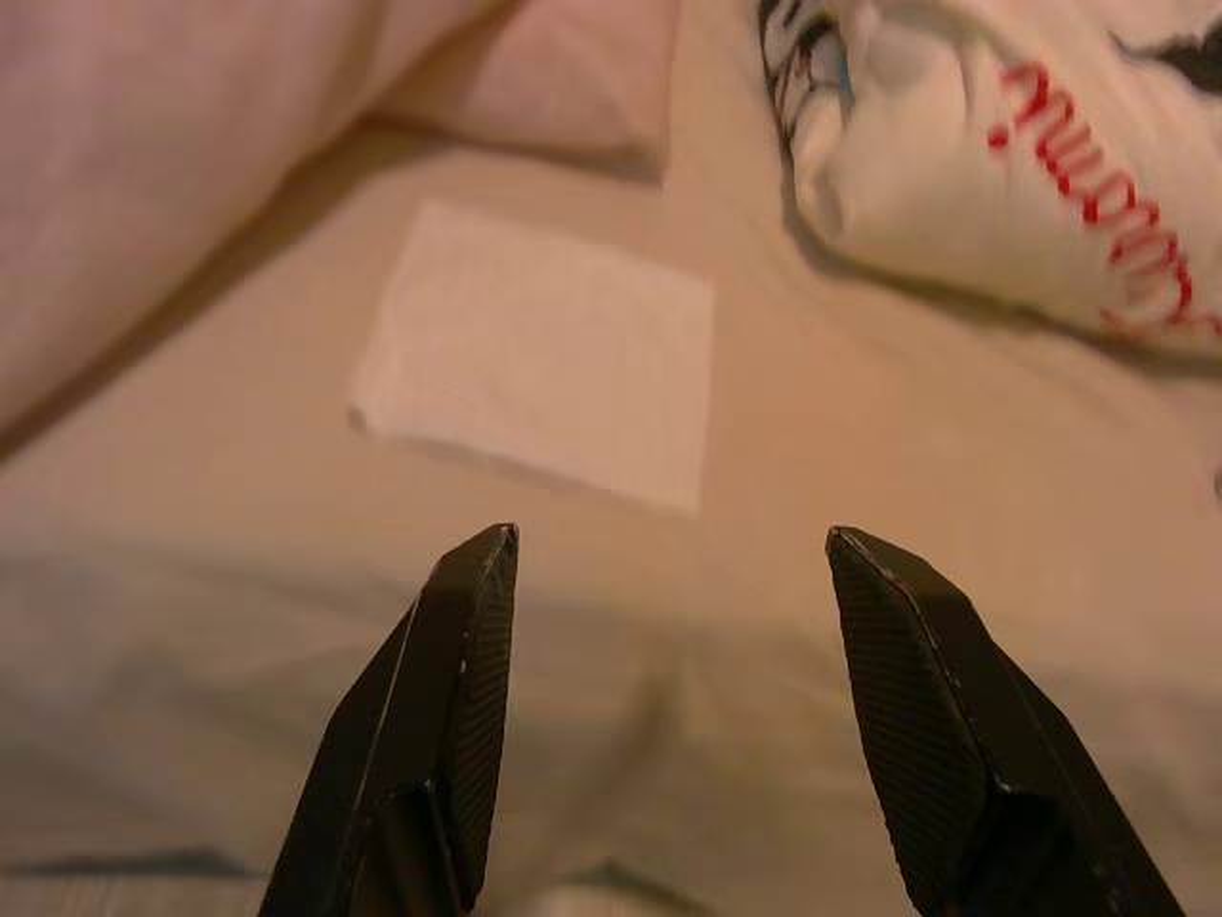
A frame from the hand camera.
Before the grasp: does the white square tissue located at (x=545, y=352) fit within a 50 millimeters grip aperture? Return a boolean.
false
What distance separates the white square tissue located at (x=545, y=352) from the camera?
23.9 centimeters
